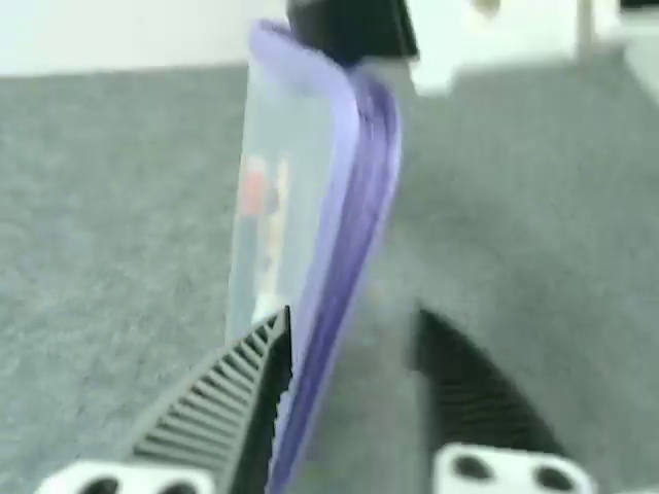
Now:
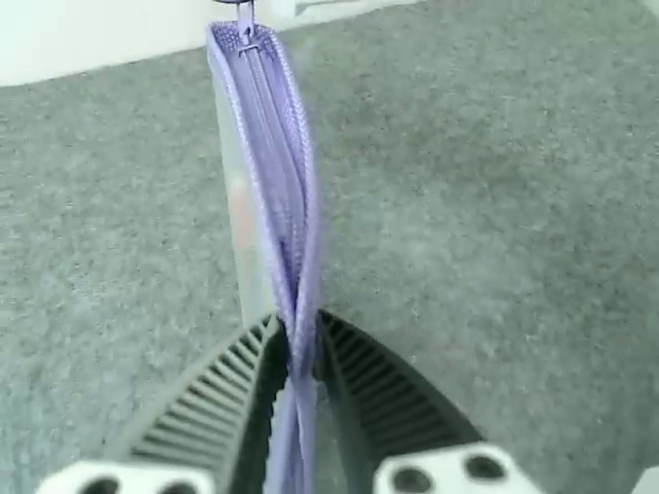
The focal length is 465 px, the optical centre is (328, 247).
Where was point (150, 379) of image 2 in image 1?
[101, 383]
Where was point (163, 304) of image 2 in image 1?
[126, 309]
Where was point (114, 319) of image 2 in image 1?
[74, 319]
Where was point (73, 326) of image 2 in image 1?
[29, 321]
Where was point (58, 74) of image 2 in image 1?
[49, 74]
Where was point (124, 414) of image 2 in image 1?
[70, 417]
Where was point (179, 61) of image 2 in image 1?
[173, 79]
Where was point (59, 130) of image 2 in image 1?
[42, 127]
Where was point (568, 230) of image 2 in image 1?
[523, 283]
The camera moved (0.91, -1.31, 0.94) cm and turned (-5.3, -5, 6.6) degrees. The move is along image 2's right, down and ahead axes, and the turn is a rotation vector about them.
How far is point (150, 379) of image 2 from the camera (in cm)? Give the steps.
In image 1: (101, 383)
Lens distortion: small
With the camera's turn undone = (101, 383) rotated by (5.3, 5, -6.6) degrees = (167, 355)
Disparity in y = 355 - 379 = -24 px
Pixels from centre = 355 - 247 = 108 px
Depth = (focal length · move down - pixels from centre · move ahead) / disparity = (465 · (-1.31) - 108 · 0.94) / (-24) = (-609.15 - 101.52) / (-24) = -710.67 / (-24) = 29.6 cm
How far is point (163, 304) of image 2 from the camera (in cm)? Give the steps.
In image 1: (126, 309)
Lens distortion: small
With the camera's turn undone = (126, 309) rotated by (5.3, 5, -6.6) degrees = (180, 284)
Disparity in y = 284 - 304 = -20 px
Pixels from centre = 284 - 247 = 37 px
Depth = (focal length · move down - pixels from centre · move ahead) / disparity = (465 · (-1.31) - 37 · 0.94) / (-20) = (-609.15 - 34.78) / (-20) = -643.93 / (-20) = 32.2 cm
